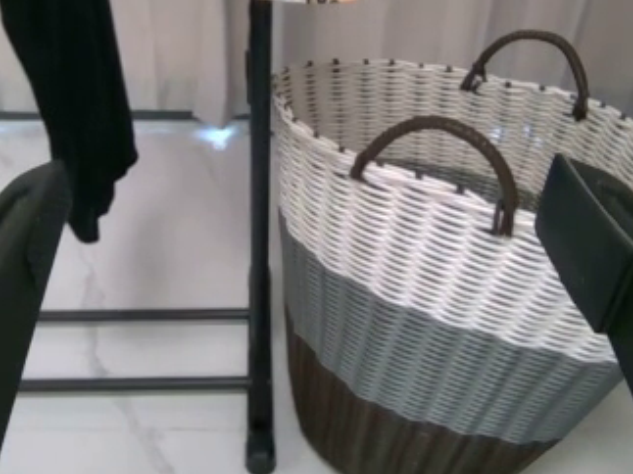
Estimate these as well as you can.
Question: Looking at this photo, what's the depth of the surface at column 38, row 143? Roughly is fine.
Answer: 150 centimeters.

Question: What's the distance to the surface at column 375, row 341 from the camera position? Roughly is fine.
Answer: 71 centimeters.

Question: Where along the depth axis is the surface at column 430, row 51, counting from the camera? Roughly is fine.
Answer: 157 centimeters.

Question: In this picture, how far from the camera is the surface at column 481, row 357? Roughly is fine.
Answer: 66 centimeters.

